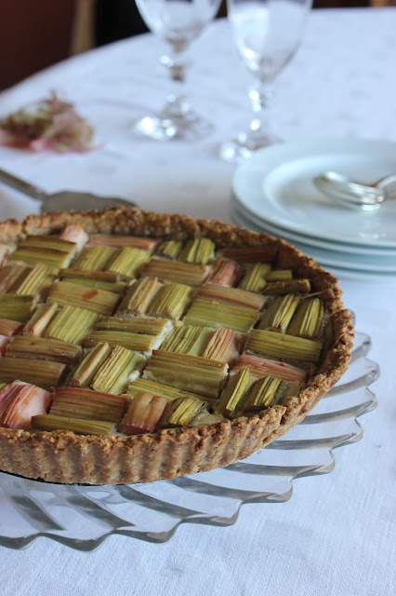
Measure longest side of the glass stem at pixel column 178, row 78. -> 0.067m
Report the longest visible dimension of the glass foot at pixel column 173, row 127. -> 0.069m
